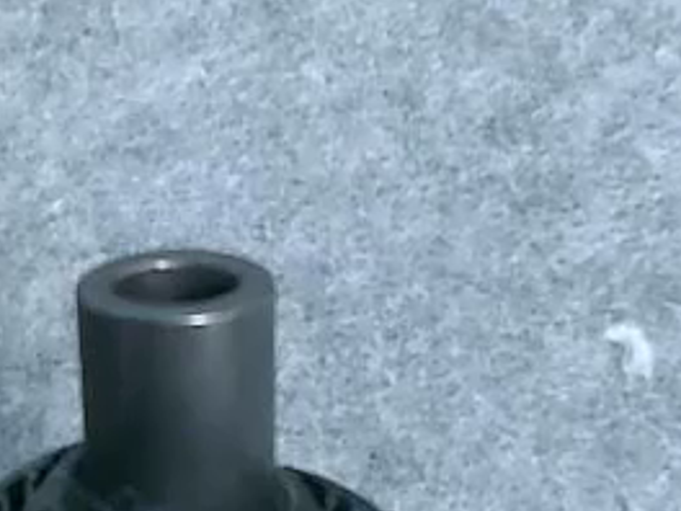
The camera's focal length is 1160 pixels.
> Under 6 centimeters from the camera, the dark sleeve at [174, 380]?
Nope.
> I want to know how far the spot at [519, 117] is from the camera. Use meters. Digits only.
0.195
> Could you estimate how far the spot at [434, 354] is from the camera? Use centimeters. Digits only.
18.4
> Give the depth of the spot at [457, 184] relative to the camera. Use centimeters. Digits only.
19.2
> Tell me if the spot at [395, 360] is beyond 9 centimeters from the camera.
Yep.
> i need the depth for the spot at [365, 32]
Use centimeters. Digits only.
20.1
